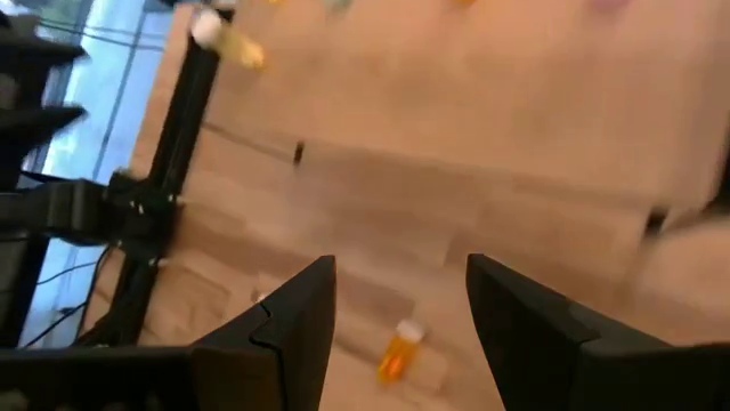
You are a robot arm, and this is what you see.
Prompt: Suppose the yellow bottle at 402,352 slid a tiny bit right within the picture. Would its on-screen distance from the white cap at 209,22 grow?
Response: Yes

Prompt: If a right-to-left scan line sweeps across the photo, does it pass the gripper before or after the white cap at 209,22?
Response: Before

